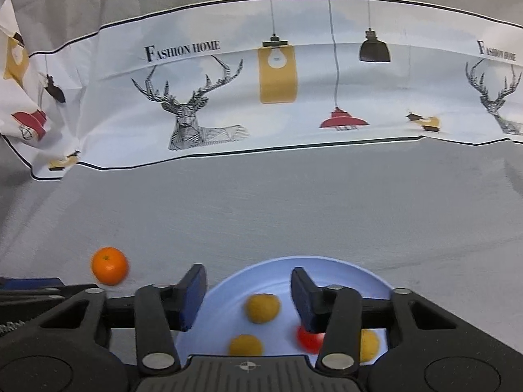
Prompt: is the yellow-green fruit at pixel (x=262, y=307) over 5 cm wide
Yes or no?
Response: no

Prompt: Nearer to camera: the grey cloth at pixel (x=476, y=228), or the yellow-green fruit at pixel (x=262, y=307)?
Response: the yellow-green fruit

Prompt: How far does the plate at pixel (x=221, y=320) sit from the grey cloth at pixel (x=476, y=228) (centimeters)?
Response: approx. 30.7 cm

